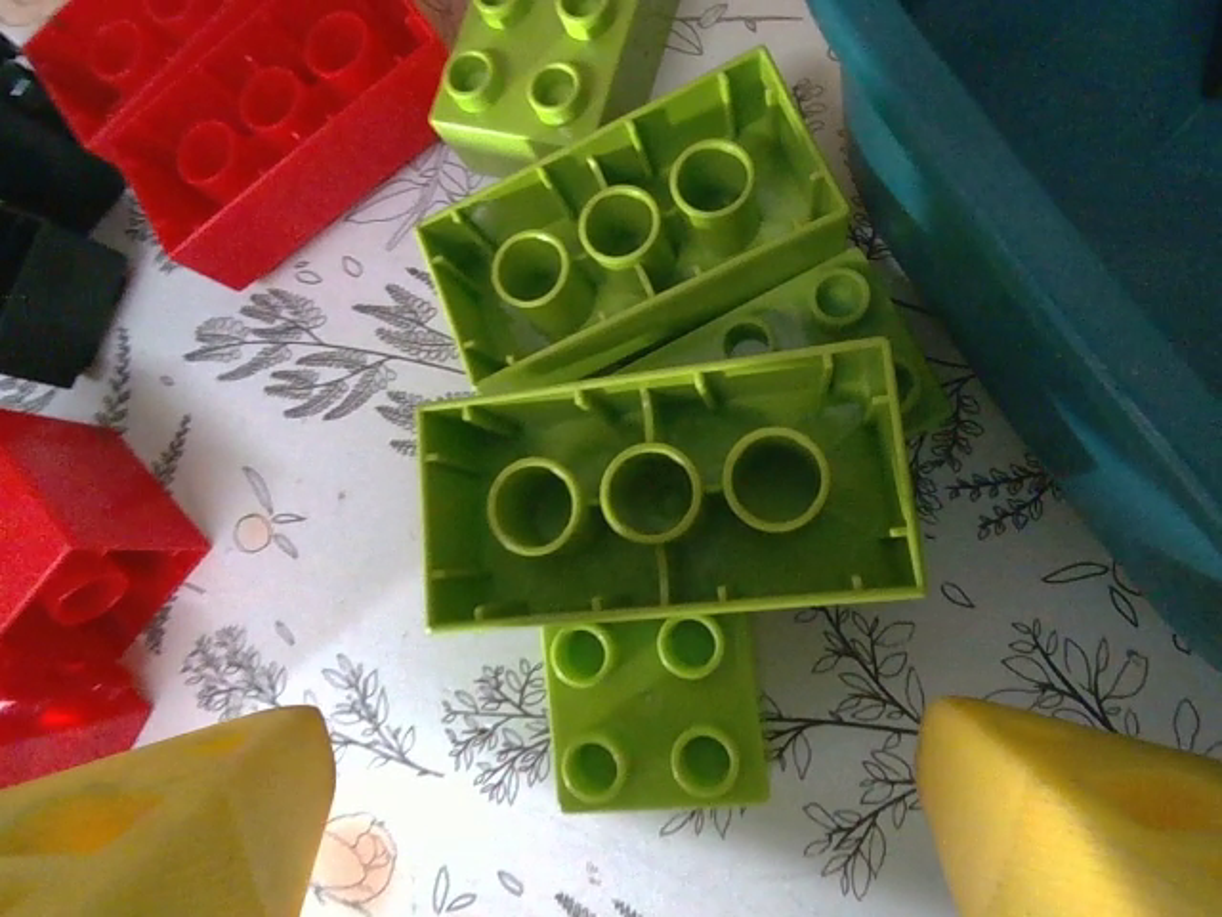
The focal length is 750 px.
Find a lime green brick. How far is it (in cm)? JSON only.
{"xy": [541, 71], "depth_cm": 12.2}
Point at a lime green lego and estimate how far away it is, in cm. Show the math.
Pixel: (701, 199)
Edges: (453, 327), (812, 144)
Size in the image = √((812 − 453)² + (327 − 144)²) = 403 px
True size ≈ 6.2 cm
Depth = focal length × true size / size in the image = 750 × 6.2 / 403 = 11.5 cm
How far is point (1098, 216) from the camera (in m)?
0.118
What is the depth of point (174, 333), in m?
0.161
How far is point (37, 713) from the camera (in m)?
0.129
